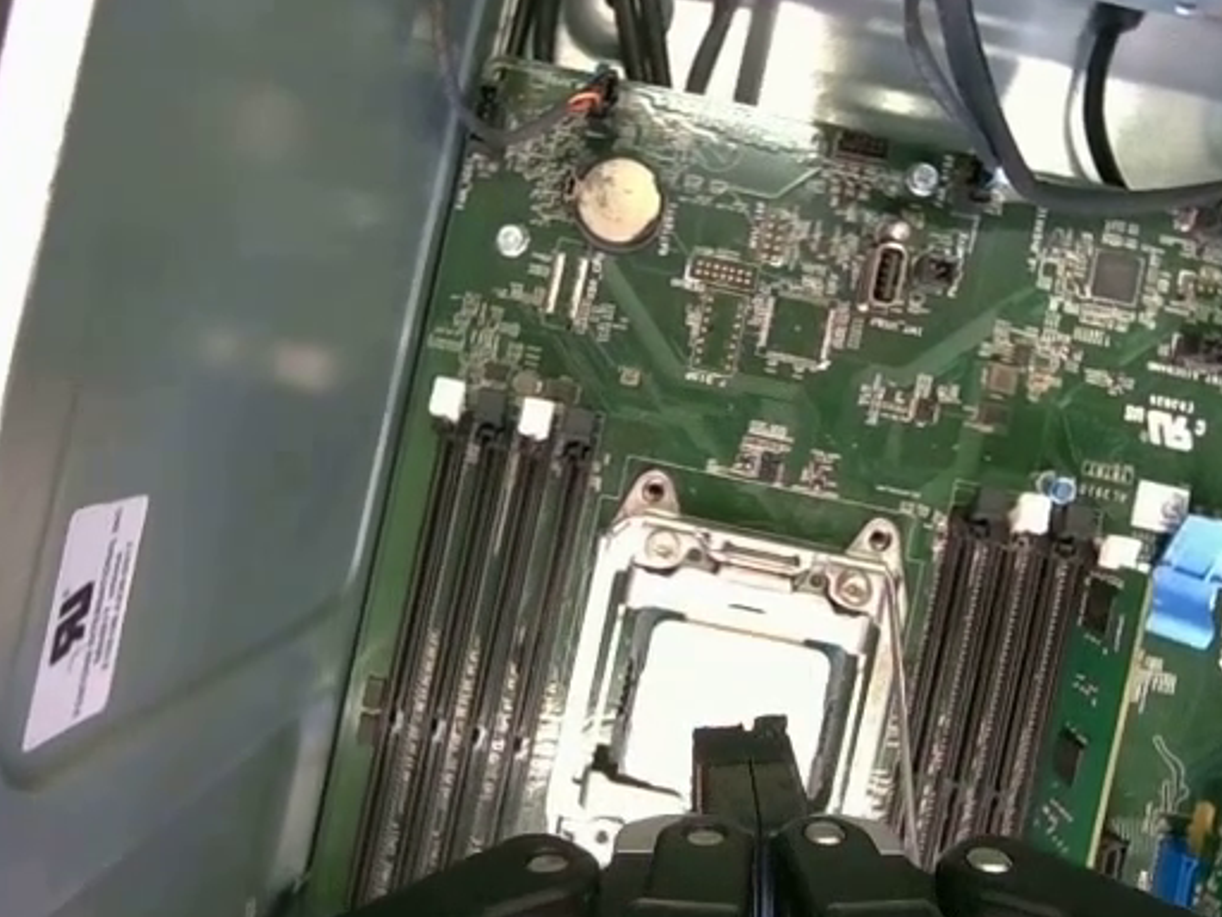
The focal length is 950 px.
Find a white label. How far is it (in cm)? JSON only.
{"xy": [82, 643], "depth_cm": 11.8}
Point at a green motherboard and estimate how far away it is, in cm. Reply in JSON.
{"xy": [807, 325], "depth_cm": 23.0}
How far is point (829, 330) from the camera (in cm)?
23.0
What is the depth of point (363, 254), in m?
0.188
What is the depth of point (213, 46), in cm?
11.8
